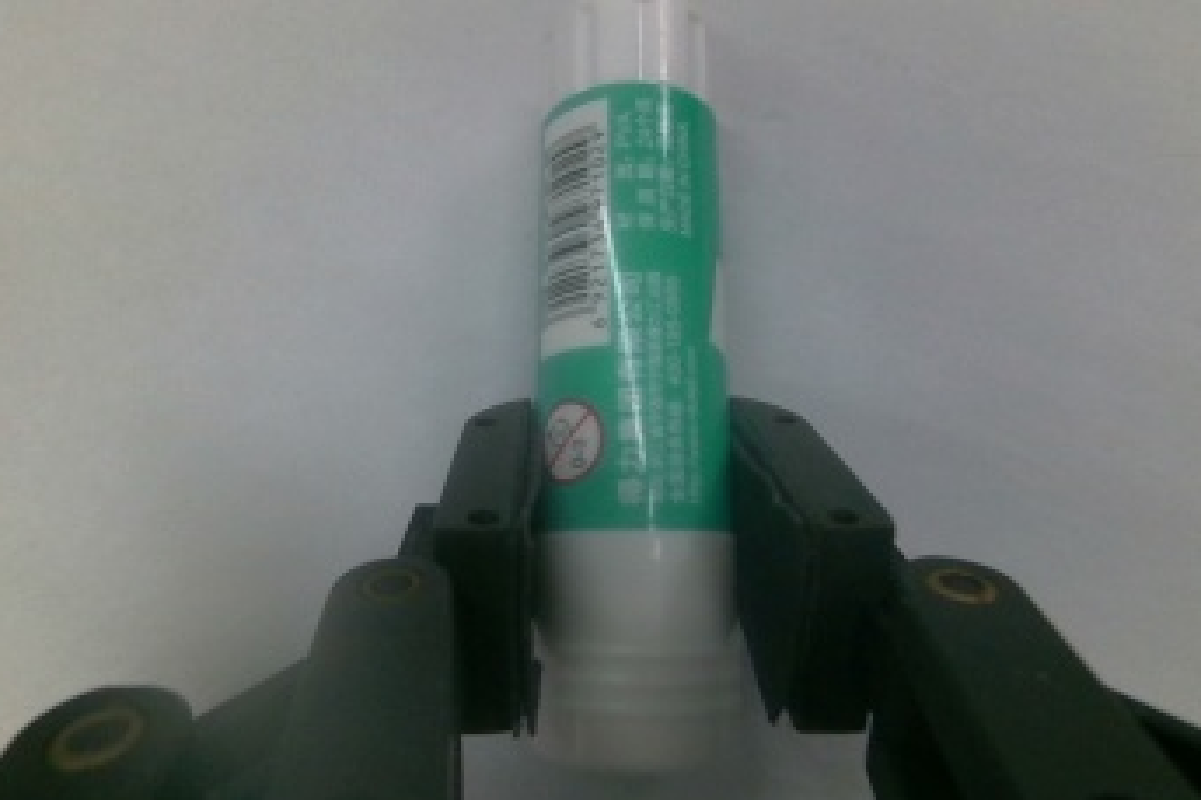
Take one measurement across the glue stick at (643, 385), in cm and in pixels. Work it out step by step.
Physical size: about 1.9 cm
Edges: (539, 384), (724, 386)
Apparent size = sqrt((724 - 539)^2 + (386 - 384)^2) = 185 px
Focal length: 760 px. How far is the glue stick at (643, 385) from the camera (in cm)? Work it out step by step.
Depth = focal length * physical size / apparent size = 760 * 1.9 / 185 = 7.8 cm
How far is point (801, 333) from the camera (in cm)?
11.4
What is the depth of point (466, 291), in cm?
11.7
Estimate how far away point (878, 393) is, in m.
0.11
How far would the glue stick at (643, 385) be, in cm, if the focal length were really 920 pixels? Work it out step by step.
Depth = focal length * physical size / apparent size = 920 * 1.9 / 185 = 9.4 cm
